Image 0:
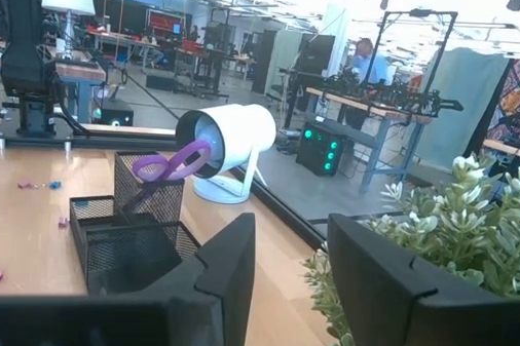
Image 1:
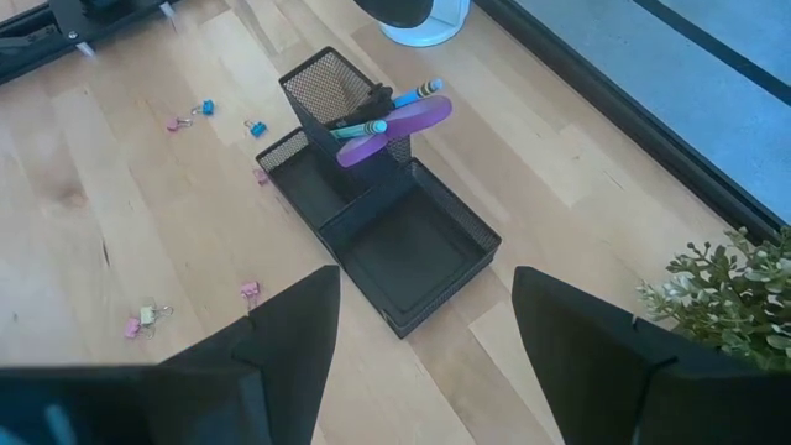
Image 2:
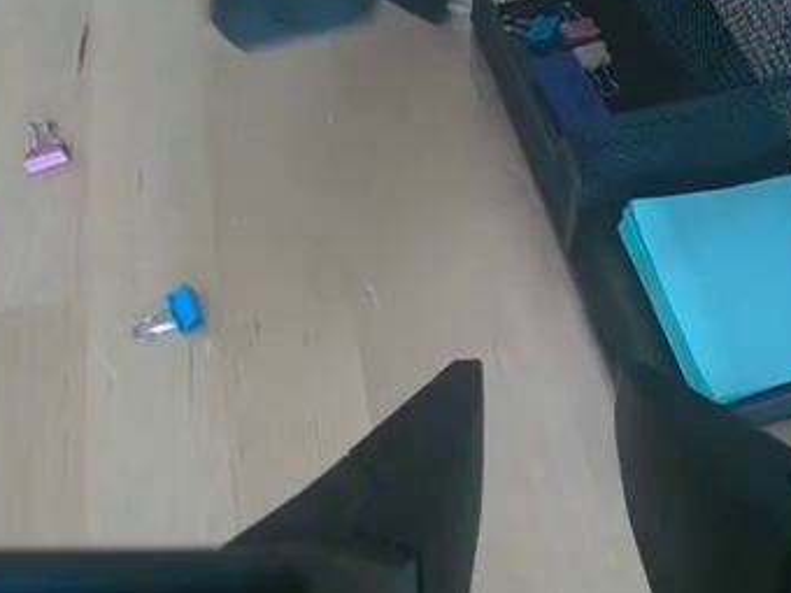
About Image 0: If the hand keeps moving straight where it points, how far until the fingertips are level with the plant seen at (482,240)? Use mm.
37 mm
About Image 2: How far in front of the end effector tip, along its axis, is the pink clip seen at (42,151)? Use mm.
197 mm
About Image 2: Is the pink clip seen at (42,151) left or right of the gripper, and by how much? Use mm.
left by 186 mm
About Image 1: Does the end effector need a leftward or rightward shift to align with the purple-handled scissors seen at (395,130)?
left
